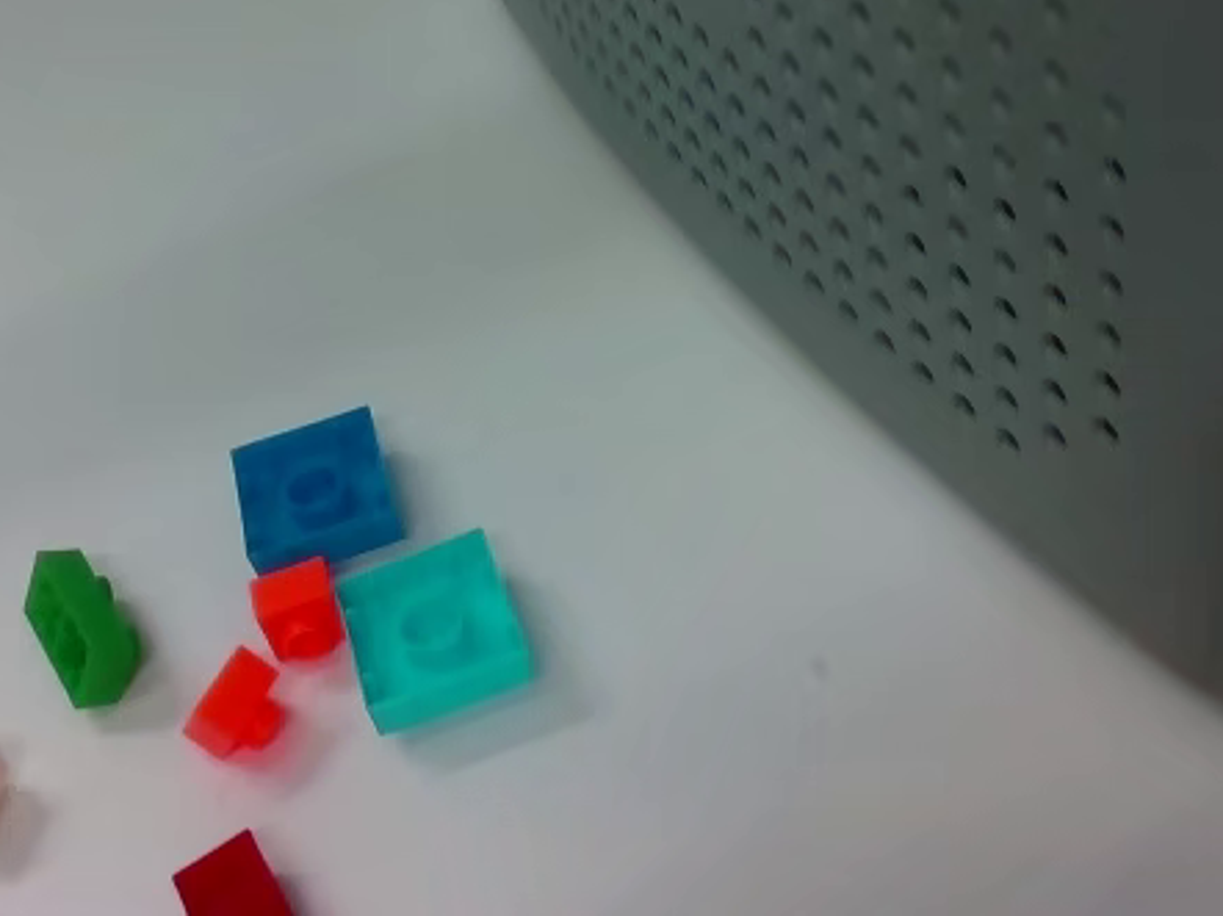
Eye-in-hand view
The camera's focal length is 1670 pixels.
<question>Would the blue block at pixel (316, 493) go between two walls 2 centimetres apart?</question>
<answer>nope</answer>
